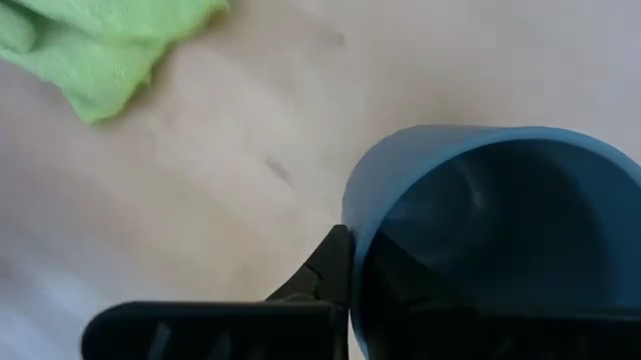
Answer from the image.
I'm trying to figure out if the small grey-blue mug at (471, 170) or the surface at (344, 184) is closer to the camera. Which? Going with the small grey-blue mug at (471, 170).
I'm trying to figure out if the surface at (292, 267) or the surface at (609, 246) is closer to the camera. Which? Going with the surface at (609, 246).
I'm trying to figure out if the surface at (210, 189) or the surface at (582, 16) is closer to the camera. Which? Going with the surface at (582, 16).
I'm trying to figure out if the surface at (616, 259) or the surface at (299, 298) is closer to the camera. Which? Going with the surface at (299, 298).
